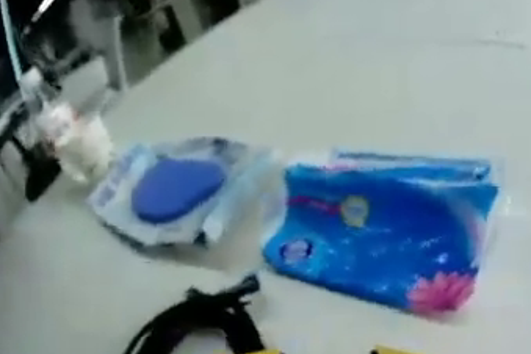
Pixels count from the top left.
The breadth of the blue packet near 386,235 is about 8 centimeters.
